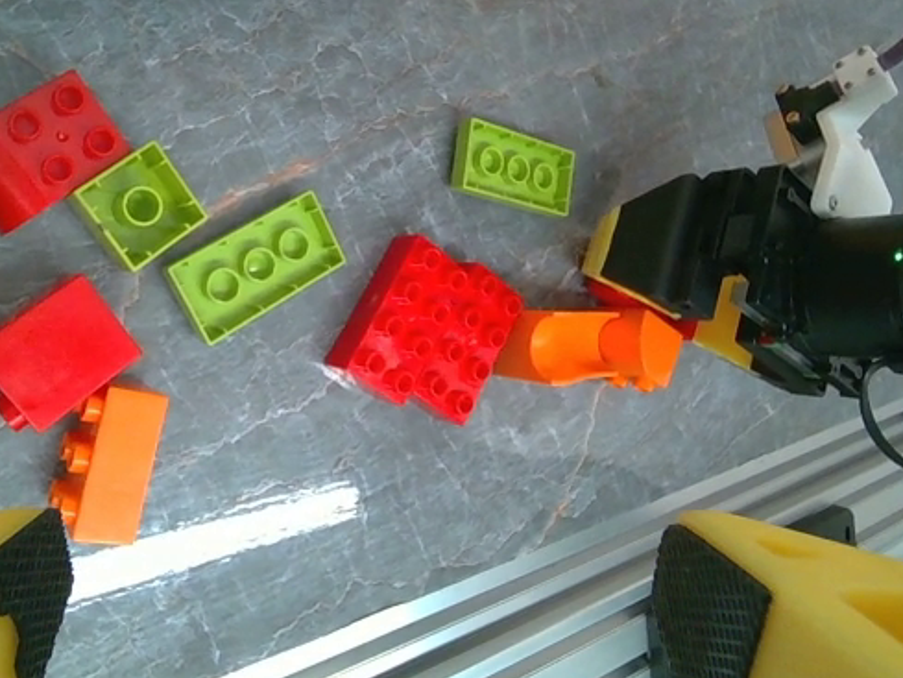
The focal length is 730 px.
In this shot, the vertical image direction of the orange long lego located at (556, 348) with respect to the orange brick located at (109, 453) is up.
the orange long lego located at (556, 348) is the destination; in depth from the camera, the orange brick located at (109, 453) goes farther
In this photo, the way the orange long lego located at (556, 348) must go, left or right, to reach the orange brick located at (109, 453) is left.
